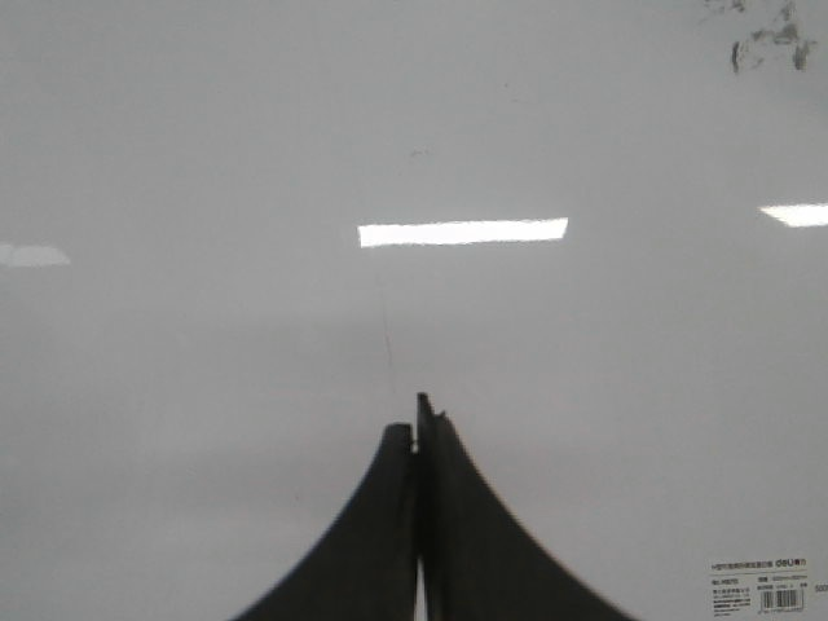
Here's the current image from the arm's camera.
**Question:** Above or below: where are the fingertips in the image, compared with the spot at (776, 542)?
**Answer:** above

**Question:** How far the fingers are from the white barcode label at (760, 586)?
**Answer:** 26 cm

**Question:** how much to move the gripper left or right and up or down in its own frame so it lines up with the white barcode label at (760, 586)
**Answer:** 16 cm right, then 16 cm down

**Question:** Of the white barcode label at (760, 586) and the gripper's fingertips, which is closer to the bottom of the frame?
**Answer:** the white barcode label at (760, 586)

